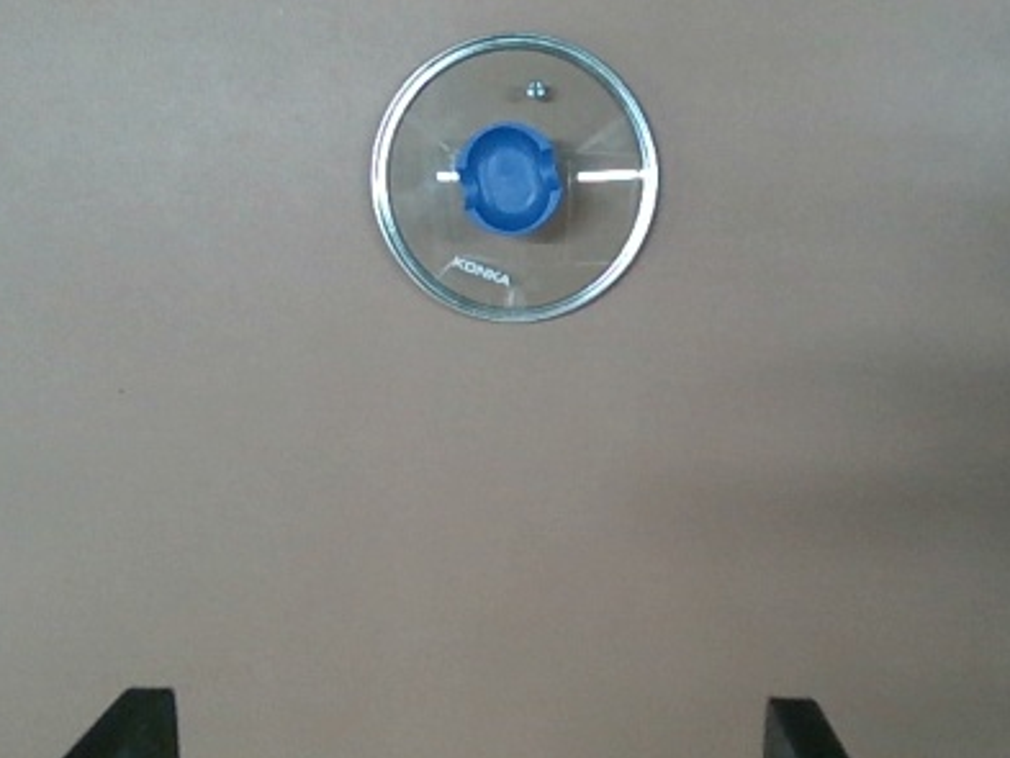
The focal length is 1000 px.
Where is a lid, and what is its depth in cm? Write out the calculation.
Position in the image: (512, 150)
Opposite edges: (515, 34), (515, 319)
Span in pixels = 319 - 34 = 285 px
True span ~ 17.1 cm
Distance from the camera = focal length * true span / span in pixels = 1000 * 17.1 / 285 = 60.0 cm
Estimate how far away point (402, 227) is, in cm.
61.5
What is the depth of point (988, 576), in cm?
63.9
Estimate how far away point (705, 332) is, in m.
0.619
